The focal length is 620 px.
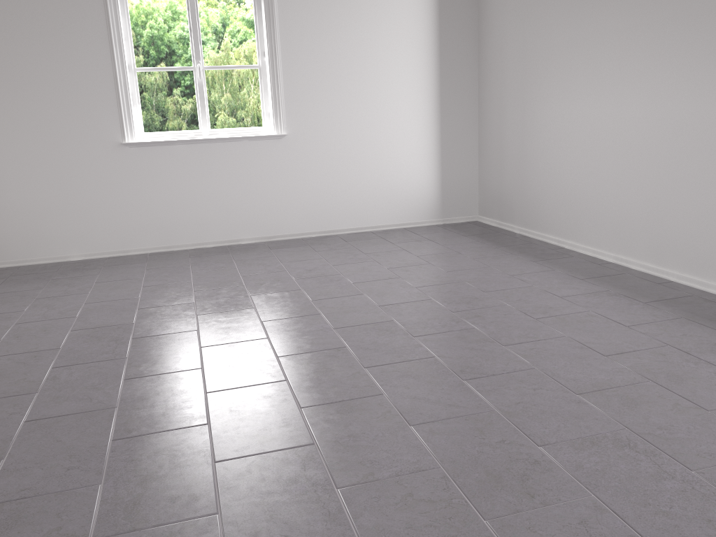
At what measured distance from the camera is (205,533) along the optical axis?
58.7 inches

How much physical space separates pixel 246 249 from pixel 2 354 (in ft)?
7.34

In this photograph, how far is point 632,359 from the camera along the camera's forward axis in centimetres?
239

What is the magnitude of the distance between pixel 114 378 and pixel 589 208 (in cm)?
308

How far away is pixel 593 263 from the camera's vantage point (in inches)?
153

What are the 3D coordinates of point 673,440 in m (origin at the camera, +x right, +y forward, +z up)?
(0.92, 1.80, -0.50)

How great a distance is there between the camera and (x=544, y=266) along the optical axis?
3860 mm

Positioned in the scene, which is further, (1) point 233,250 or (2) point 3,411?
(1) point 233,250

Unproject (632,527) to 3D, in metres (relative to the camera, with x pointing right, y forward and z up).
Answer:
(0.64, 1.44, -0.60)

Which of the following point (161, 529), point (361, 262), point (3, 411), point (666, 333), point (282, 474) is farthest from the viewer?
point (361, 262)

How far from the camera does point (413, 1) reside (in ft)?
16.6

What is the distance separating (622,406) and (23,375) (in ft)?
7.47

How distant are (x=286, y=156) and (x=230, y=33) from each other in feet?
3.44

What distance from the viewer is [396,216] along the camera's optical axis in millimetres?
5405

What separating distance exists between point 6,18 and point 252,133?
1.87 meters

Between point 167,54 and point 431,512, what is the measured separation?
433 cm

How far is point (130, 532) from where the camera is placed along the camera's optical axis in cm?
151

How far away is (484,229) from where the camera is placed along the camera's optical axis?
5.18 meters

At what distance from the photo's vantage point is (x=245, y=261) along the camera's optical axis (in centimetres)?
443

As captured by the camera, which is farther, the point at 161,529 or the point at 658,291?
the point at 658,291

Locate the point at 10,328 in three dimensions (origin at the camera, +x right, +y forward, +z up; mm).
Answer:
(-1765, 3147, -307)

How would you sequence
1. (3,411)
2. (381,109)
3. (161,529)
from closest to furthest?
(161,529), (3,411), (381,109)
